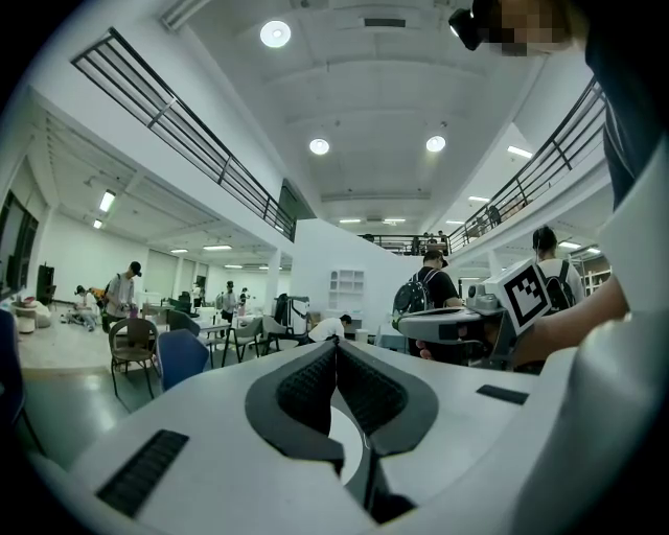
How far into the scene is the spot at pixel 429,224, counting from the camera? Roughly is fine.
It's about 888 cm away.

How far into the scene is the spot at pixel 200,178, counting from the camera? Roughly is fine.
It's about 199 cm away.

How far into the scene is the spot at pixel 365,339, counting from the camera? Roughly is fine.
It's about 374 cm away.

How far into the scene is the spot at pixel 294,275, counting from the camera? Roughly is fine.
It's about 548 cm away.

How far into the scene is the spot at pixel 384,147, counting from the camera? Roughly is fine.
It's about 508 cm away.

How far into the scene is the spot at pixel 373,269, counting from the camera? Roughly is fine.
It's about 511 cm away.

